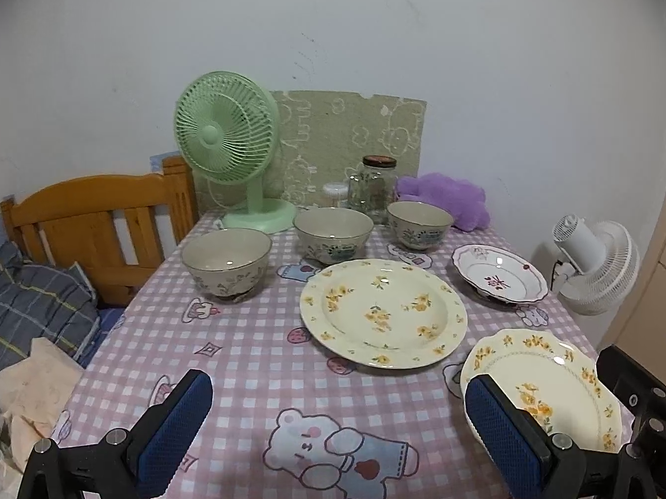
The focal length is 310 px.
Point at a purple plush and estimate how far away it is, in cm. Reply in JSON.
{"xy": [447, 196], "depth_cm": 62.2}
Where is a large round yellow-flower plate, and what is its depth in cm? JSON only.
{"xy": [383, 312], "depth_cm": 39.3}
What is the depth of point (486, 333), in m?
0.37
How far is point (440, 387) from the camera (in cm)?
30.0
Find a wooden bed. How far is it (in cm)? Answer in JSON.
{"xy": [96, 231], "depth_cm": 71.2}
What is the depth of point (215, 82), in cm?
38.8
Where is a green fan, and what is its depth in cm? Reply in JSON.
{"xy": [230, 136], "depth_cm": 43.1}
